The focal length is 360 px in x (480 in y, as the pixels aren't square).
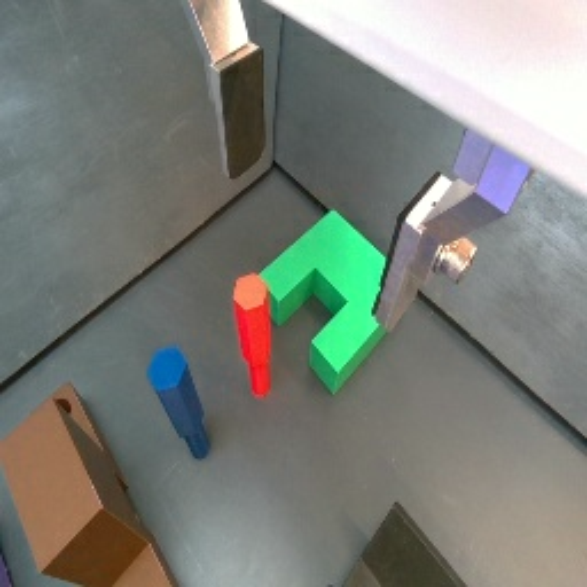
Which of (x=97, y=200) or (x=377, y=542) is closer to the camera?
(x=377, y=542)

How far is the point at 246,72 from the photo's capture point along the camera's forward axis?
15.7 centimetres

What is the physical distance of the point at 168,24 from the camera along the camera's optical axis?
0.354m

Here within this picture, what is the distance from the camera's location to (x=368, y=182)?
0.374 meters

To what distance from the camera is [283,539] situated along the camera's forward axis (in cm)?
25.4

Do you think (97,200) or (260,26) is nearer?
(97,200)

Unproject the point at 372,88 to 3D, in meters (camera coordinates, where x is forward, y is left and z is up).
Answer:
(0.371, -0.089, 0.162)

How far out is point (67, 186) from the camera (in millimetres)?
316

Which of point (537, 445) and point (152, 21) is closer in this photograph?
point (537, 445)

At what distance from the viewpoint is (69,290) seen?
0.322 meters

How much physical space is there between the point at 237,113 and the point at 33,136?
239 millimetres

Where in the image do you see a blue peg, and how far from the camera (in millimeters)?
(179, 402), 210 millimeters

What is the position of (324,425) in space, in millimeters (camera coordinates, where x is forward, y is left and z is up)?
(293, -31, -79)

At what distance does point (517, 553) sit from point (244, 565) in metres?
0.192

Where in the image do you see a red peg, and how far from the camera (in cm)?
(253, 333), 23.8 cm

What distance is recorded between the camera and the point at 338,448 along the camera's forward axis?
28.5cm

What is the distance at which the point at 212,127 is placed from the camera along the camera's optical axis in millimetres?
385

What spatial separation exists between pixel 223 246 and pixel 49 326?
169 mm

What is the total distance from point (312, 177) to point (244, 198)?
81 mm
